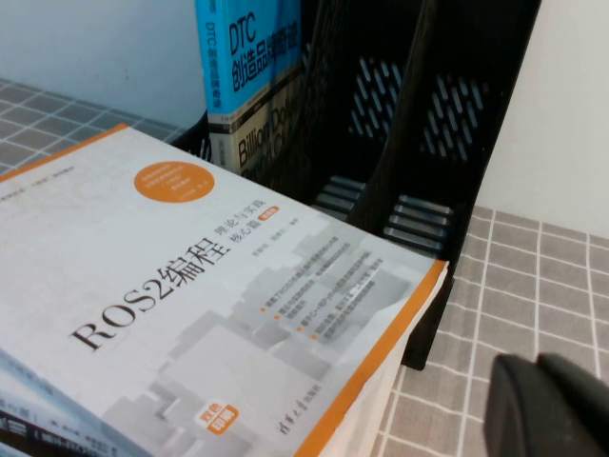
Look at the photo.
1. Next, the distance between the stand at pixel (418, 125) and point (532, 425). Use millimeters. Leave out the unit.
514
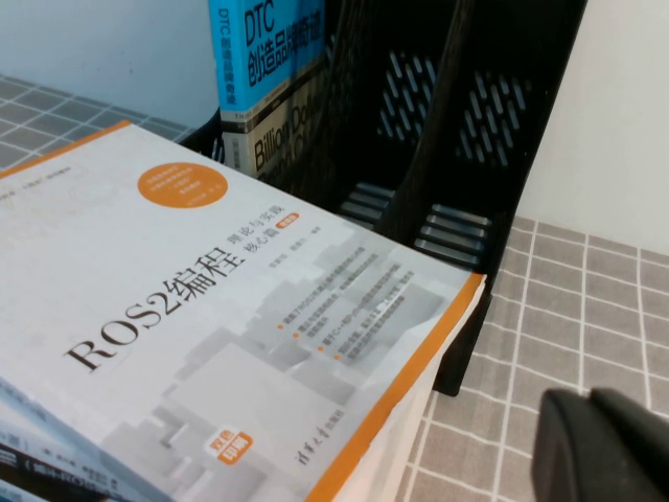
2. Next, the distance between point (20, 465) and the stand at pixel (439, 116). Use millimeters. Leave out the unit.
381
